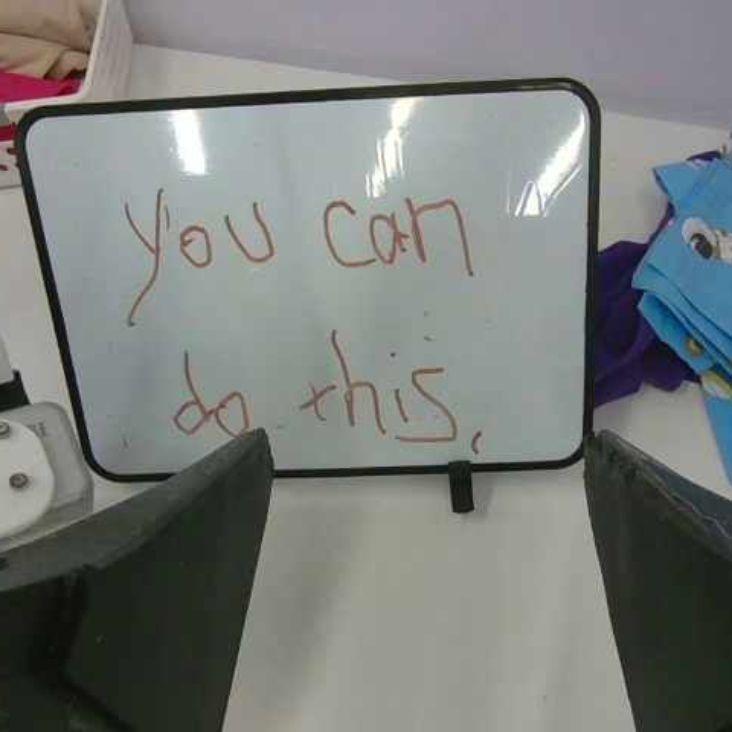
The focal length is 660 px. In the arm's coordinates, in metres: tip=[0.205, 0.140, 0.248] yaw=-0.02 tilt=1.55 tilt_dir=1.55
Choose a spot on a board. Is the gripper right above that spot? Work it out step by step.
Board: pixel (316, 250)
Where the gripper would land: (438, 688)
Gap right in the picture ≈ -0.063 m
Gap up in the picture ≈ 0.184 m
Picture right, in the arm's axes = (cos(yaw), sin(yaw)) = (cos(-0.02), sin(-0.02)) = (1.000, -0.020)
Picture up, in the arm's axes = (-sin(yaw), cos(yaw)) = (0.020, 1.000)
Move = gap right × picture right + gap up × picture up = -0.063 × (1.000, -0.020) + 0.184 × (0.020, 1.000) = (-0.059, 0.185) m
Target = tip + move = (0.205, 0.140) + (-0.059, 0.185) = (0.146, 0.325) m
Distance to move = √((-0.059)² + 0.185²) = 0.194 m
Lined up (within 0.02 m)? 0.194 ≥ 0.02, so no
